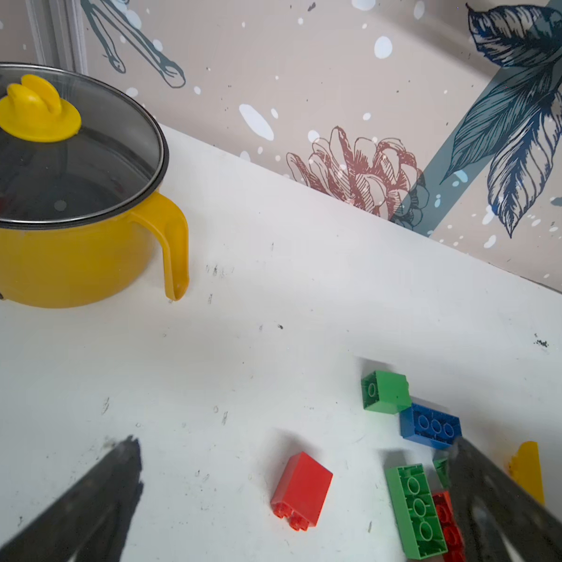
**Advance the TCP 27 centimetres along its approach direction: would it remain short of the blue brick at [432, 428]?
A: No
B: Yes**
A

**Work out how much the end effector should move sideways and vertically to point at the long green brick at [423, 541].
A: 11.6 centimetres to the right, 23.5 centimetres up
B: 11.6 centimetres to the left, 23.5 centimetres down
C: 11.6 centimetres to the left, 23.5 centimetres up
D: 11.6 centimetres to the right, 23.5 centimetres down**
D

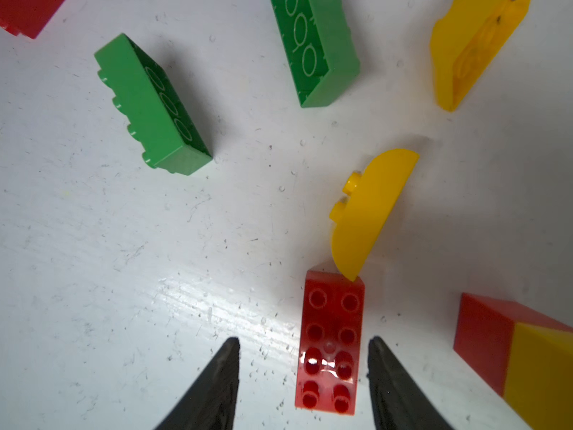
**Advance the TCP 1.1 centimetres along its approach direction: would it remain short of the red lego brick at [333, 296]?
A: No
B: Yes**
B

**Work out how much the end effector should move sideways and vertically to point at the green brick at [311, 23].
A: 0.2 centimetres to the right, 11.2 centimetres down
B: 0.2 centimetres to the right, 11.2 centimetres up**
B

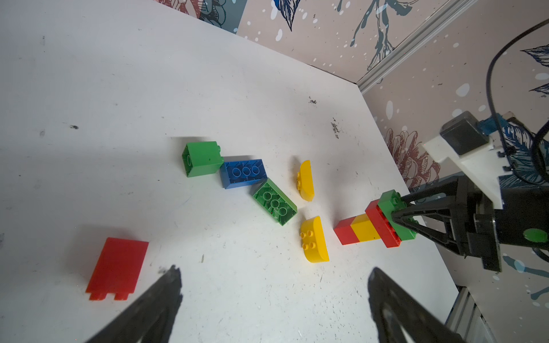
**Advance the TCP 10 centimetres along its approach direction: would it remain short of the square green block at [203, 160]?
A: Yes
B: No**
A

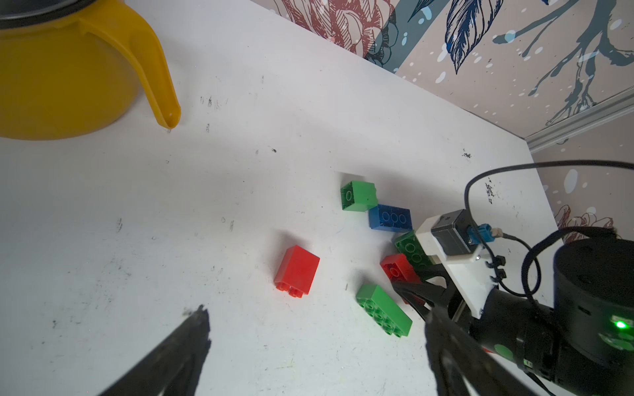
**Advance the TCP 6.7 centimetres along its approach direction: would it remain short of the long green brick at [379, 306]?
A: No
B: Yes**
B

